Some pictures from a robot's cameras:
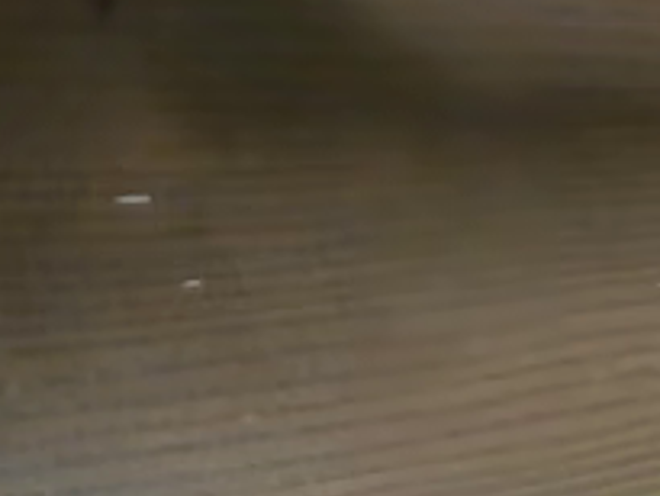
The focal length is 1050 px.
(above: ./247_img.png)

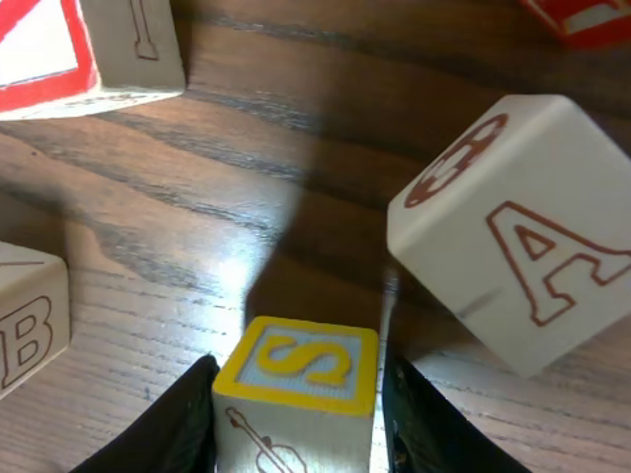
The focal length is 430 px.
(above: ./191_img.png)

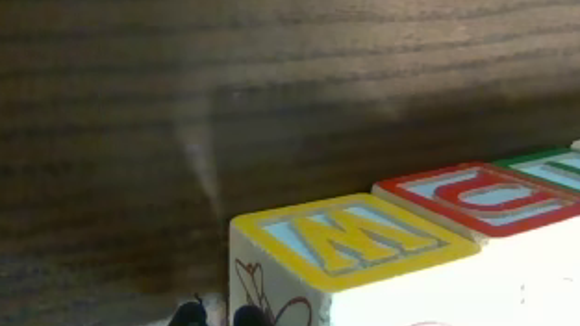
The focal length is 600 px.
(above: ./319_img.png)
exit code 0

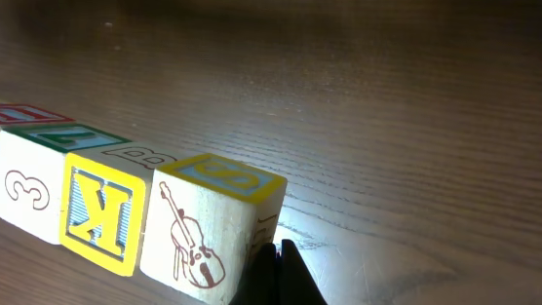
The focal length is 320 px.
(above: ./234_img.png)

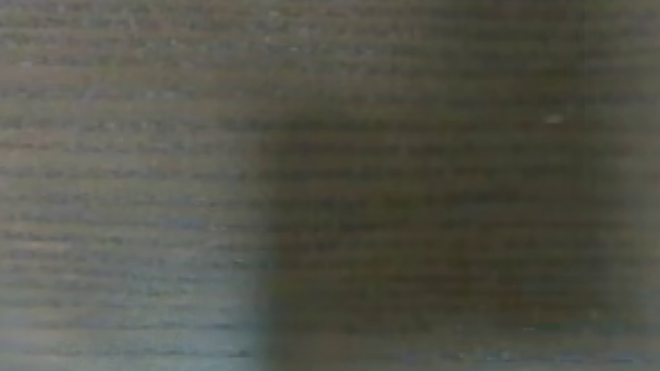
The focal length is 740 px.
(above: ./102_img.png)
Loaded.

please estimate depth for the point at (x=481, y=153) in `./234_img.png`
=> About 0.189m.
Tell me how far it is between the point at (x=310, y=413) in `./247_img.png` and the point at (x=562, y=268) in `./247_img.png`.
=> About 0.065m.
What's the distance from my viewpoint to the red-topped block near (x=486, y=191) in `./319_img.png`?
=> About 0.116m.
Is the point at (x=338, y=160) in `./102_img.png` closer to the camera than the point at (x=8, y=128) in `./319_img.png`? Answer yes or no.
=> No.
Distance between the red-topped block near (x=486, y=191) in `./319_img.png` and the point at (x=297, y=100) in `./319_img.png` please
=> About 0.040m.
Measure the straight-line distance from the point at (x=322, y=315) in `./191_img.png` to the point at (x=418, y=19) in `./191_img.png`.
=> About 0.066m.
